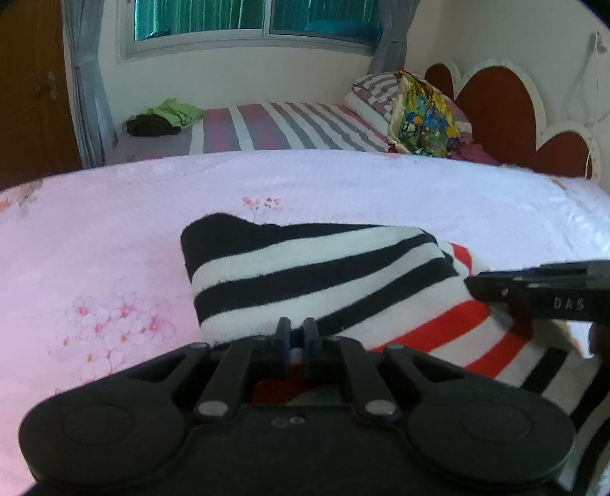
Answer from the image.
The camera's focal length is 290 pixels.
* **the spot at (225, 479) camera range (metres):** 0.040
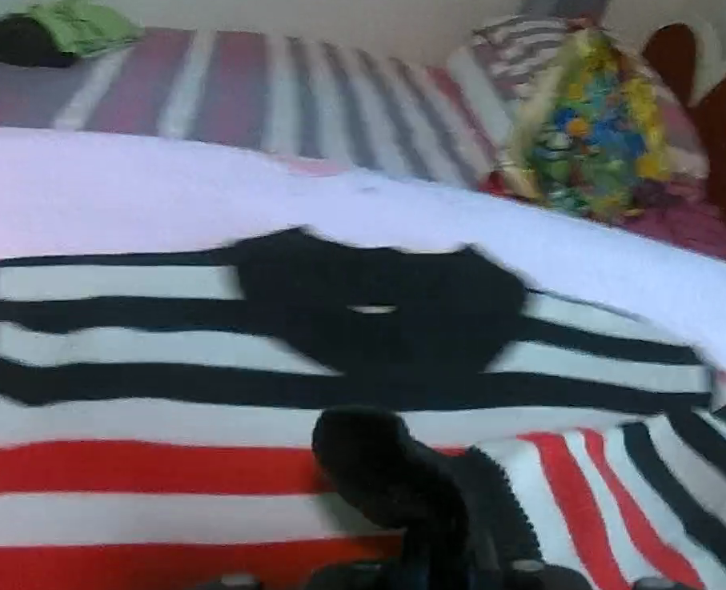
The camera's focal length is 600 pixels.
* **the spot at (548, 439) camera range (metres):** 0.217
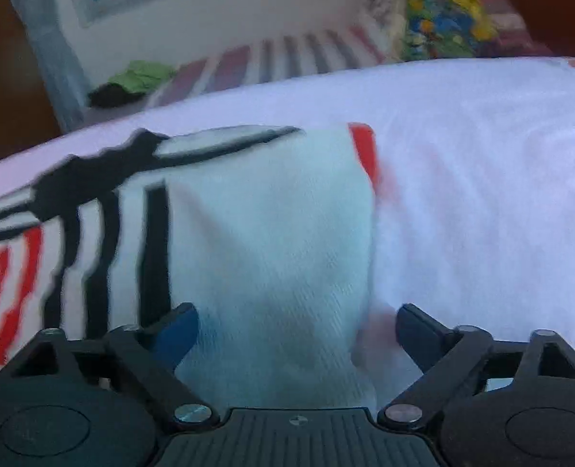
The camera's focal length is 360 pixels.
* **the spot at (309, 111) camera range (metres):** 0.294
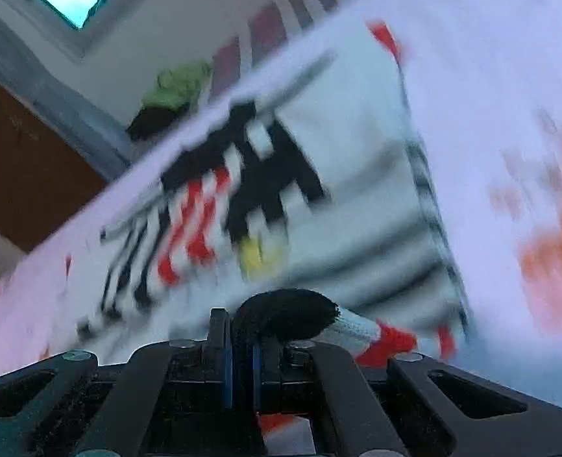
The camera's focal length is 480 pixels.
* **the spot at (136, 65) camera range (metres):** 1.998
